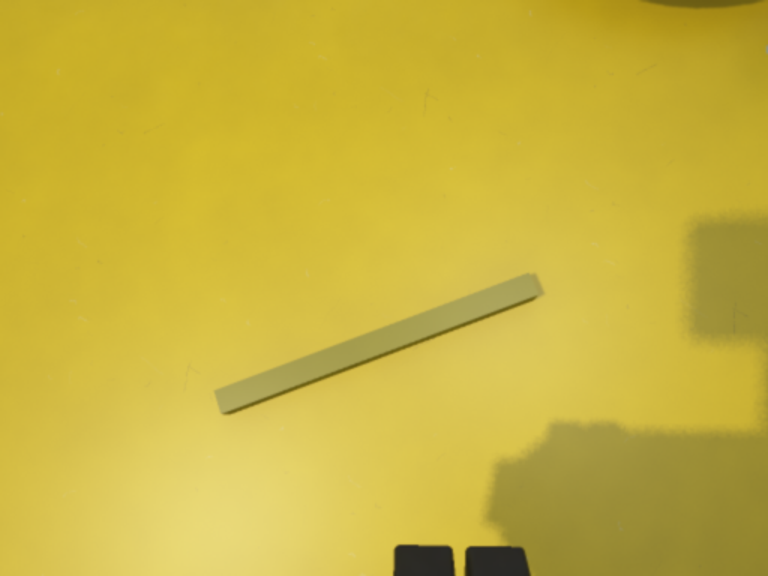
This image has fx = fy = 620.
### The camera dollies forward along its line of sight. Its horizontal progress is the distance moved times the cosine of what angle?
roughly 76 deg

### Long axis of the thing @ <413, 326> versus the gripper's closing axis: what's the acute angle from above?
roughly 21 deg

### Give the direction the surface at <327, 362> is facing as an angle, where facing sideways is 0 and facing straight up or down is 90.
roughly 89 deg

